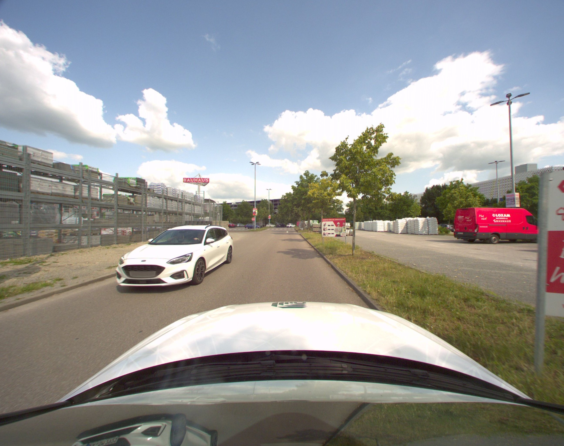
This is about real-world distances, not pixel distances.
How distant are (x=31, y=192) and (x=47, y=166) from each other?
76.3 inches

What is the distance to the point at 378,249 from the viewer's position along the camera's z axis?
11.5m

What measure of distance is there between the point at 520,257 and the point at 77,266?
1727cm

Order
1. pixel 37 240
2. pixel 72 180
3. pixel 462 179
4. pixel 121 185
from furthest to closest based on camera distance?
pixel 462 179 > pixel 121 185 > pixel 72 180 > pixel 37 240

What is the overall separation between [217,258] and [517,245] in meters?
19.3

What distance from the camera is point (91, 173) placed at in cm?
1100

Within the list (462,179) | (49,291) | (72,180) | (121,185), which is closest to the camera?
(49,291)

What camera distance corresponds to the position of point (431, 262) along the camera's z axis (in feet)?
24.5

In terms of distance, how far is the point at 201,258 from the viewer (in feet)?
18.0

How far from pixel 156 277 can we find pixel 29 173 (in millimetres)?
8496

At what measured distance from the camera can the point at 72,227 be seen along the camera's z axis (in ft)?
33.0

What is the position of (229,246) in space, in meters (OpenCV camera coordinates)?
(-2.14, 0.93, 7.93)

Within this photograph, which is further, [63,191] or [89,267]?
[63,191]

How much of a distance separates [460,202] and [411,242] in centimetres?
1224

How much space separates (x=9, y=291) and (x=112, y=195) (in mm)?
11113

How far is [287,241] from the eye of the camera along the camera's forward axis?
1767 centimetres

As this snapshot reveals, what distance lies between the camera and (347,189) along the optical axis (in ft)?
23.6

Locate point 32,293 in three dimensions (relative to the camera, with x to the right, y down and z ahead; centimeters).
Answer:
(-527, 148, 438)

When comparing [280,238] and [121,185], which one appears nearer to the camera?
[121,185]

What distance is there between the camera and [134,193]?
16.4 m

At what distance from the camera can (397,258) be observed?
810 centimetres

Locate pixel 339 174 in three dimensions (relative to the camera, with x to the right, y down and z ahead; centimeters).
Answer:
(206, -178, 813)

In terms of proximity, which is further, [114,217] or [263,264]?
[114,217]
